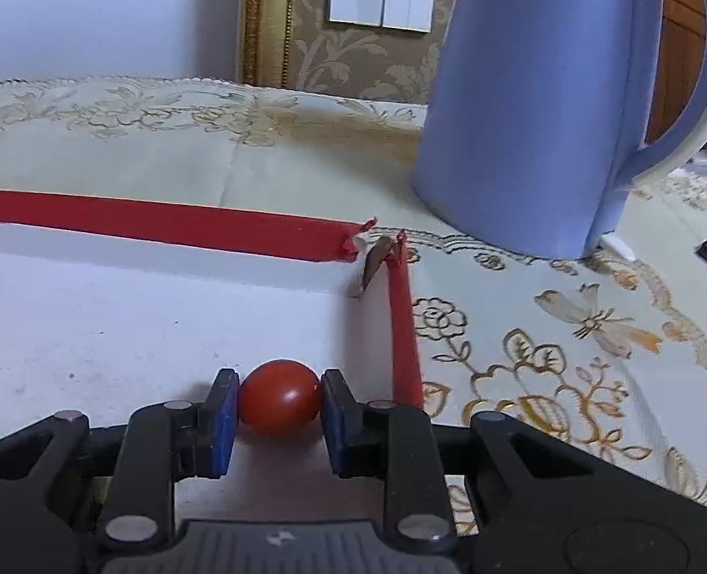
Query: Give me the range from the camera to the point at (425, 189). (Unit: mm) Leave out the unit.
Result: 319
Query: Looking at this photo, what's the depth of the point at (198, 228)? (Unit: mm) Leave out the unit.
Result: 205
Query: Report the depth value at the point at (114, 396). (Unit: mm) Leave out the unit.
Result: 158
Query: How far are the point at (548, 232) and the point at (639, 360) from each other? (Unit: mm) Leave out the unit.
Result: 95
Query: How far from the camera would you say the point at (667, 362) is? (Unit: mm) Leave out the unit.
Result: 223
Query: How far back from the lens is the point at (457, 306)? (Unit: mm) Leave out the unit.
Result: 237
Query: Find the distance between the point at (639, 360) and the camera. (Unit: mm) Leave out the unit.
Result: 222
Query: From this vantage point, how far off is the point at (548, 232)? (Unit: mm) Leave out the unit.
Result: 279
